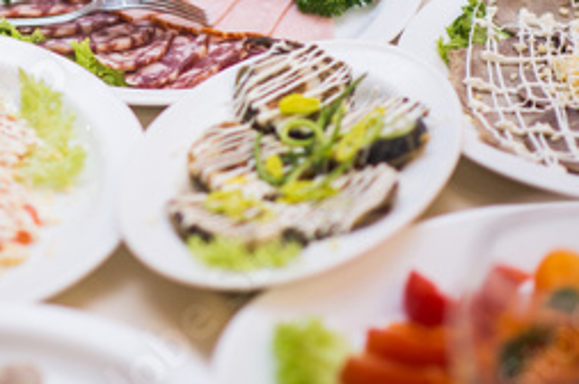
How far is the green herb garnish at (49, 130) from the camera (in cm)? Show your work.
Edge pixels: (42, 80), (46, 190)
Actual size ≈ 16.0 cm
Size in pixels = √((46 − 42)² + (190 − 80)²) = 110 px
Focal length ≈ 1130 px
Distance from the camera = focal length × actual size / size in pixels = 1130 × 16.0 / 110 = 164.4 cm
